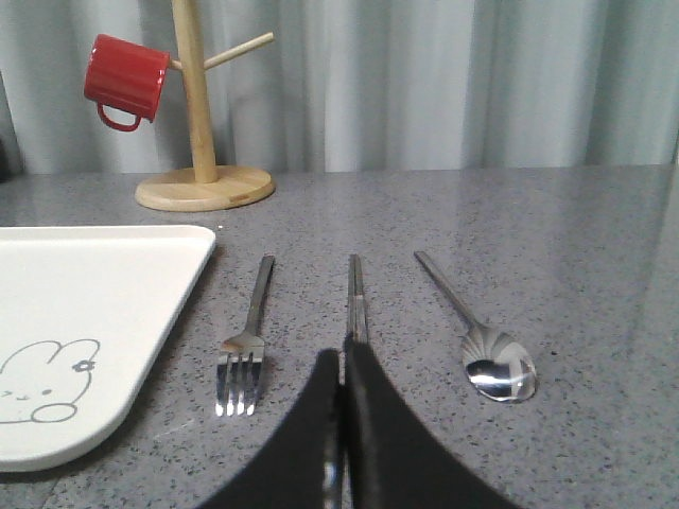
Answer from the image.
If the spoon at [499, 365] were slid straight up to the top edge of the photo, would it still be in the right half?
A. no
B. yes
B
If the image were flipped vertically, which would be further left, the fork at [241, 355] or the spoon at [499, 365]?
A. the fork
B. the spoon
A
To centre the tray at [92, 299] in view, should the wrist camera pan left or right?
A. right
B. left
B
